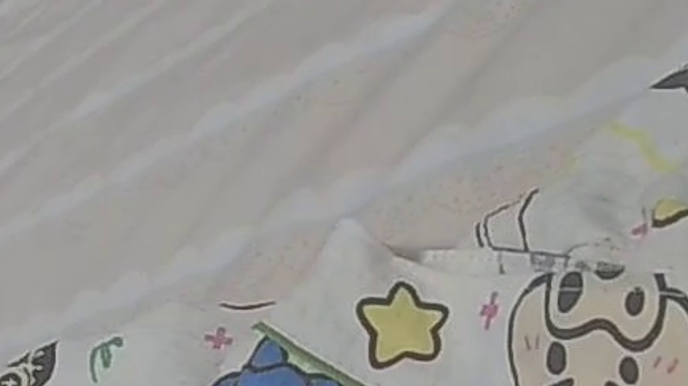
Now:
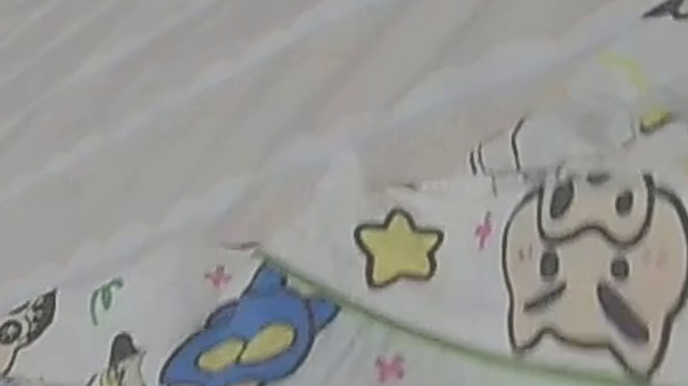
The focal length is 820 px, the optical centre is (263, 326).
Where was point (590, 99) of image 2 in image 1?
[600, 175]
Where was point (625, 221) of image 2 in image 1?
[635, 321]
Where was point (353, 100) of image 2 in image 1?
[356, 156]
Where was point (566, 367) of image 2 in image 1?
out of view
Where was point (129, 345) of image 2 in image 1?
out of view
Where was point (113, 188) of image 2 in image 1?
[113, 234]
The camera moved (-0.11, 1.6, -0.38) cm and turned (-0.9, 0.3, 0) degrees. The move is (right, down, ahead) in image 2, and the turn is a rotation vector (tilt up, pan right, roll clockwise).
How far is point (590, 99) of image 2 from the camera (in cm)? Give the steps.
In image 1: (600, 175)
Lens distortion: too large to triangulate
Depth ≈ 17.7 cm
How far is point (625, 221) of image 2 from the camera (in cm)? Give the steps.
In image 1: (635, 321)
Lens distortion: too large to triangulate
Depth ≈ 13.9 cm
